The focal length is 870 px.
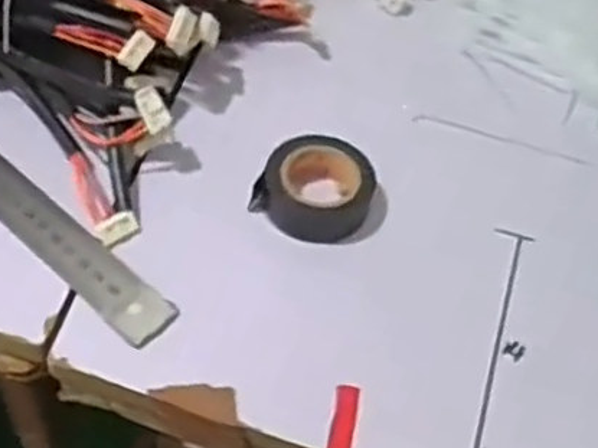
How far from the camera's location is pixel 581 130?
1.555 ft

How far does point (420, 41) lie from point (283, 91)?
0.274ft

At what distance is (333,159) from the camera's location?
1.442 ft

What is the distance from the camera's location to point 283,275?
1.576 ft

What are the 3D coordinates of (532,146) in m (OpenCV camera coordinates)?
(0.117, -0.038, 0.471)

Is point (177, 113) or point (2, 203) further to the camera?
point (177, 113)

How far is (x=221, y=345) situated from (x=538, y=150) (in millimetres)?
192

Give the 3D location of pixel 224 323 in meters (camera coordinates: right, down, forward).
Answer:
(-0.042, 0.055, 0.479)

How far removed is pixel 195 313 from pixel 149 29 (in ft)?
0.499

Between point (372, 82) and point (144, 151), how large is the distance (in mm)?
131

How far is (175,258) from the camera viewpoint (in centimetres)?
47.3

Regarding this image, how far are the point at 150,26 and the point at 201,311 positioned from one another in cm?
15.3

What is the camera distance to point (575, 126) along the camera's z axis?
476 mm

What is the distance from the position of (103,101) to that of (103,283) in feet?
0.315

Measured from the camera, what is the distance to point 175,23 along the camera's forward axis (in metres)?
0.419

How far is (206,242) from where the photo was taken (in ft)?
1.560

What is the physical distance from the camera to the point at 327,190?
0.434 m

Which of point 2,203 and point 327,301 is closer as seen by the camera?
point 2,203

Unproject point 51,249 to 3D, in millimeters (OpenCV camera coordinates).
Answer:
(-114, 11, 393)

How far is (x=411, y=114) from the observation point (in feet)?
1.572
